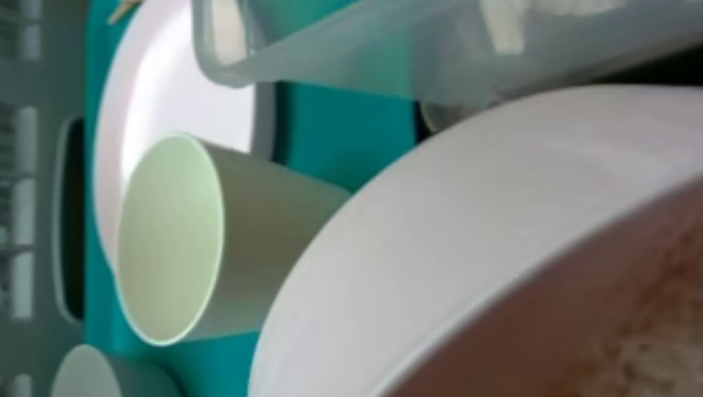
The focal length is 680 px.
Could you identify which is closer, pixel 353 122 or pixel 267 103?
pixel 353 122

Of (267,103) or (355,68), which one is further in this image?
(267,103)

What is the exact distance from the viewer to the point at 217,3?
197 mm

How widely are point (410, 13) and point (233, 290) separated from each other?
116 millimetres

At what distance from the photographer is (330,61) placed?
16.7cm

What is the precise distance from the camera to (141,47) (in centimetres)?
41.6

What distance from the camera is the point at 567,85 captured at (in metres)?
0.21

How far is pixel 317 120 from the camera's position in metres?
0.32

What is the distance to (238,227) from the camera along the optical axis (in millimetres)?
222

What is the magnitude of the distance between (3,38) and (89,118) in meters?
0.08

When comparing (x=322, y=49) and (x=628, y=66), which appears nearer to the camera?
(x=322, y=49)

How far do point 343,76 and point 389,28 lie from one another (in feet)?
0.13

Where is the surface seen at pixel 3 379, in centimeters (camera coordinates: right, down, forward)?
(-22.8, 11.8, 41.1)

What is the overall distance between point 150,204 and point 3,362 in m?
0.24

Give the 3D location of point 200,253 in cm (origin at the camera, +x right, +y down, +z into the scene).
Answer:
(-5.4, 1.9, 23.9)

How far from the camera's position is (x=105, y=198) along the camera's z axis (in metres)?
0.43

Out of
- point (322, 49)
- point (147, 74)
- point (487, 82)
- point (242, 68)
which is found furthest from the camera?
point (147, 74)

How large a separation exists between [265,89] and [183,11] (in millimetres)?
105

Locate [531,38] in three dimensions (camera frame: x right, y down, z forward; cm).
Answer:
(4.2, -3.8, 17.5)

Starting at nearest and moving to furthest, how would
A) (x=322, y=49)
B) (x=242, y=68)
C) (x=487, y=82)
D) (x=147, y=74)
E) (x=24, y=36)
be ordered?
(x=322, y=49) < (x=242, y=68) < (x=487, y=82) < (x=147, y=74) < (x=24, y=36)

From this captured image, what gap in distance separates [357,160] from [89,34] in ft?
0.99

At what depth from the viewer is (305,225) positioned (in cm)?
24.3

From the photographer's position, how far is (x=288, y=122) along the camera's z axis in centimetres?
33.1
